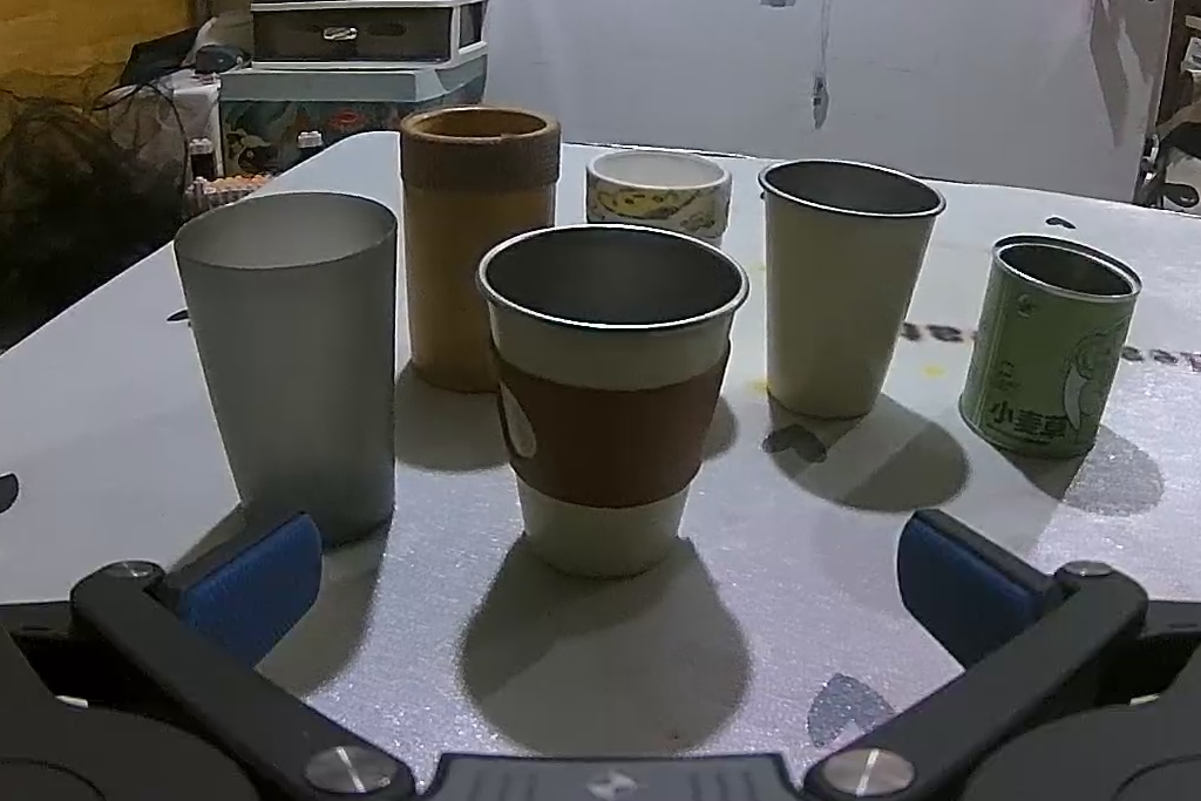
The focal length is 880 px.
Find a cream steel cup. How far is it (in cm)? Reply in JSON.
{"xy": [846, 283], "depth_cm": 35.8}
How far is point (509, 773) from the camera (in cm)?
6.1
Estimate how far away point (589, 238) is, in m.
0.305
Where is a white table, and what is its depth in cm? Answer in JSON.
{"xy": [846, 629], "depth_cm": 27.2}
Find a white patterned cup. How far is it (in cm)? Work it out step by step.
Pixel: (658, 194)
Edge pixels: (586, 177), (730, 204)
Span in the image = √((730 - 586)² + (204 - 177)²) = 147 px
Actual span ≈ 6.3 cm
Depth = focal length · actual span / span in the image = 880 · 6.3 / 147 = 37.7 cm
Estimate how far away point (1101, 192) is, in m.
1.309
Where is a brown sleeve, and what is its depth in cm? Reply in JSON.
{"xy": [608, 400], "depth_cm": 25.3}
